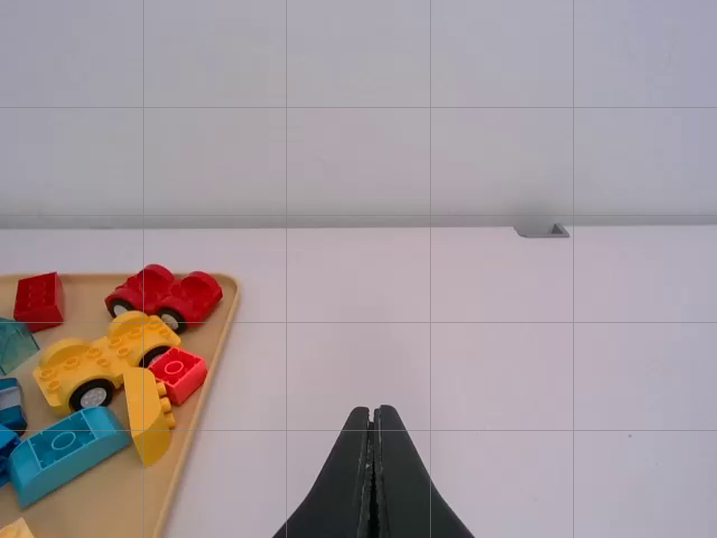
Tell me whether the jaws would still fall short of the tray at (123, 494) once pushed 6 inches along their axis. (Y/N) N
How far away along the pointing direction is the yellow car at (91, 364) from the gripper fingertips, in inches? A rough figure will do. Roughly 8 inches
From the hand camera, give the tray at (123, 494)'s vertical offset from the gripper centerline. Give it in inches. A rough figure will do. 7 inches down
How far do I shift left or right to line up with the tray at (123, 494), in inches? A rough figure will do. 6 inches to the left
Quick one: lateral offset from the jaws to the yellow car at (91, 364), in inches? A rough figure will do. 8 inches to the left
